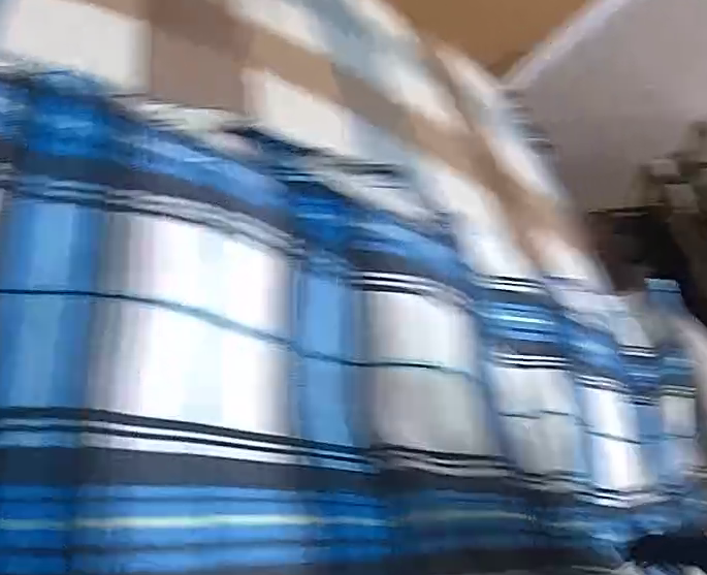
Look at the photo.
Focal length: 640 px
From the viewpoint of this photo, the surface at column 265, row 82 is 30 cm away.
Comparing the surface at column 269, row 97 with the surface at column 97, row 520, the nearer to the camera is the surface at column 97, row 520.
Between the surface at column 98, row 572 and the surface at column 114, row 368, the one that lies farther from the camera is the surface at column 114, row 368.
The distance between the lens and the surface at column 2, row 298 is 13 cm.
The surface at column 1, row 287 and the surface at column 97, row 520 sit about 6 cm from each other.
The surface at column 1, row 287 has a depth from the camera of 13 cm.
The surface at column 2, row 298 and the surface at column 98, row 572 sit about 7 cm from each other.
